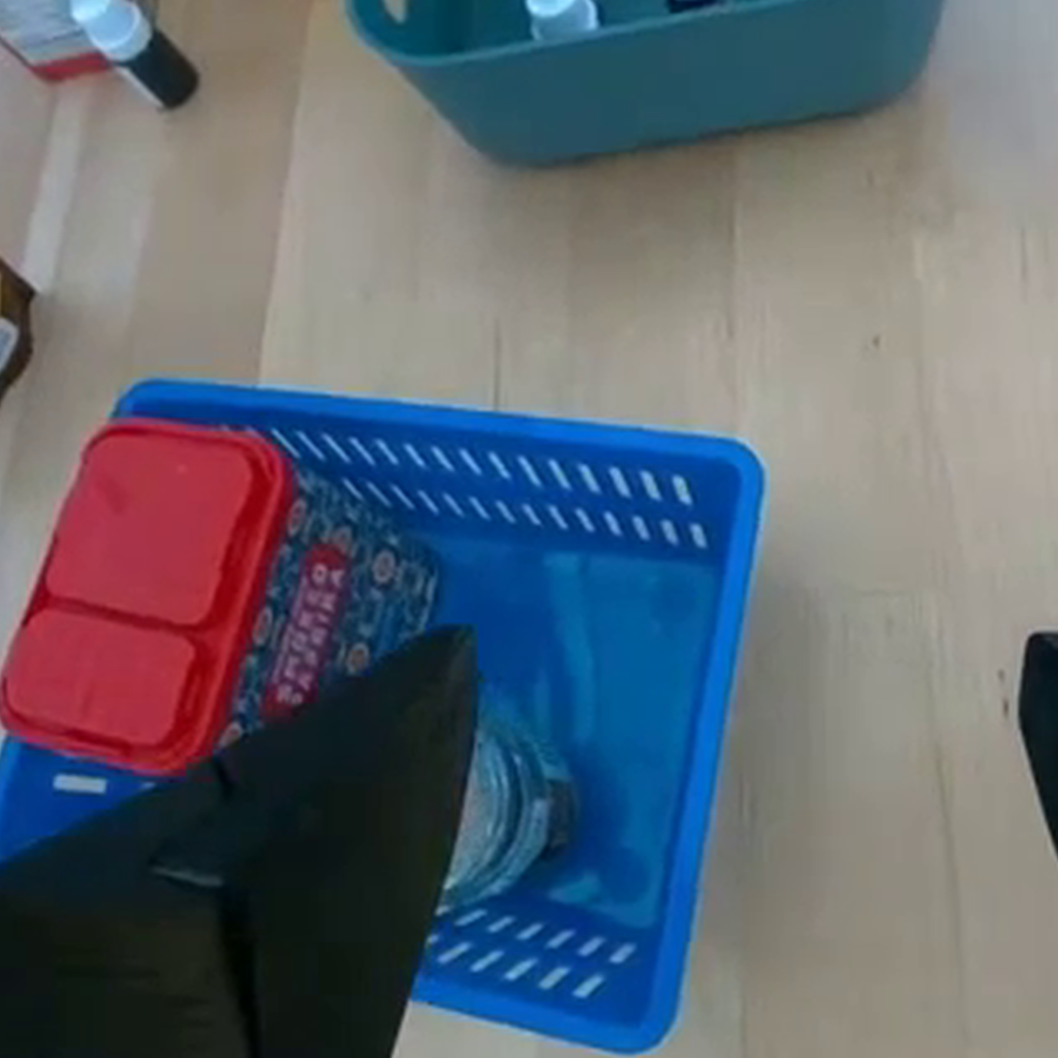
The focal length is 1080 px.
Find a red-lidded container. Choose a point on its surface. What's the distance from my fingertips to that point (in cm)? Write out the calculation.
Where the fingertips would meet: pixel (746, 675), depth ≈ 11.0 cm
Red-lidded container: pixel (117, 688), depth ≈ 19.6 cm
Ahead = object depth - fingertip depth = 19.6 - 11.0 = 8.6 cm
Right of the fingertips ≈ -10.7 cm
Down from the fingertips ≈ 1.8 cm
Straight-line distance = √(ahead² + right² + down²) = √(8.6² + (-10.7)² + 1.8²) = 13.8 cm
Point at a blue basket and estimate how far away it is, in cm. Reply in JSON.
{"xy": [588, 522], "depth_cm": 25.6}
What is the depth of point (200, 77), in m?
0.355
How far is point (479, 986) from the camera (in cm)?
19.2
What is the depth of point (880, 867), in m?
0.237
